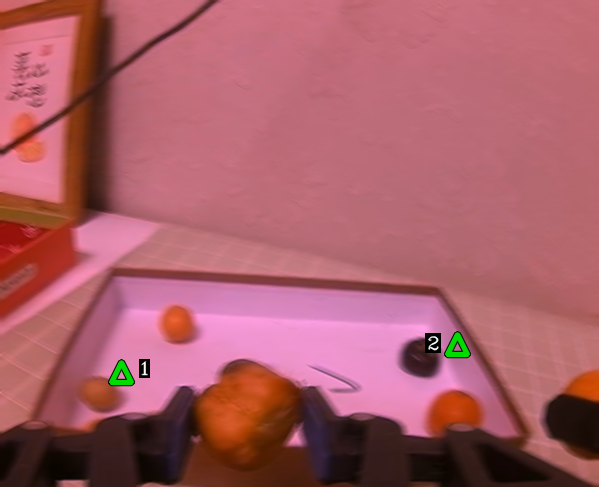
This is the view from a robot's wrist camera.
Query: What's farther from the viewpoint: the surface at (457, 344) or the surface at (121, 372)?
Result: The surface at (457, 344).
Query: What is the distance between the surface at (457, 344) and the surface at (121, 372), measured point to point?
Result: About 289 mm.
